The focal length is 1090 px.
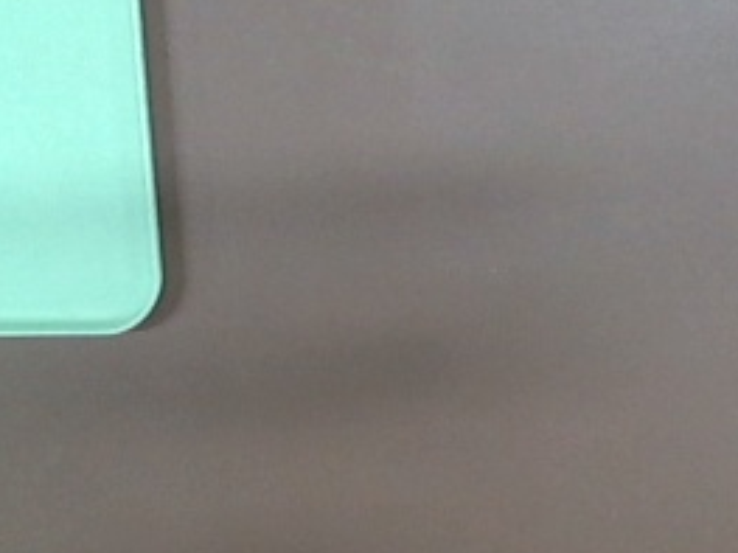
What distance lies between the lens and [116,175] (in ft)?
2.069

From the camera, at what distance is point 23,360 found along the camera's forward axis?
26.41 inches

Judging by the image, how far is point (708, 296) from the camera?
584mm

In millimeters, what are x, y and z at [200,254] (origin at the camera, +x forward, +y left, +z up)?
(635, 92, 13)

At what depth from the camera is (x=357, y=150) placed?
60.4 centimetres

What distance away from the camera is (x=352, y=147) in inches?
23.80

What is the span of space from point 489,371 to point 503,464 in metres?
0.056

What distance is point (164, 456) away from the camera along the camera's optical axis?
2.192 ft

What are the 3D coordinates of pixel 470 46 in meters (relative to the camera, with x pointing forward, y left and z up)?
(0.579, -0.055, 0.124)

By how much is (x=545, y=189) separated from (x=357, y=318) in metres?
0.130

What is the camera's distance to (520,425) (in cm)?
62.2

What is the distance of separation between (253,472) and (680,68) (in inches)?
13.31

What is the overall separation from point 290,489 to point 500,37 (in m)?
0.290

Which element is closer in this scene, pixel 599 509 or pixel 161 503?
pixel 599 509

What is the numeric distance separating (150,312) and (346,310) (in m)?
0.113

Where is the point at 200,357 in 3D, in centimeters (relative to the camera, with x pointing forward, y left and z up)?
(65.0, 9.4, -4.6)

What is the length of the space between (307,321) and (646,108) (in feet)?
0.739

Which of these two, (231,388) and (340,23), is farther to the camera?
(231,388)

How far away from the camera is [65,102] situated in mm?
626

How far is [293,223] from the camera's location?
62.1 centimetres
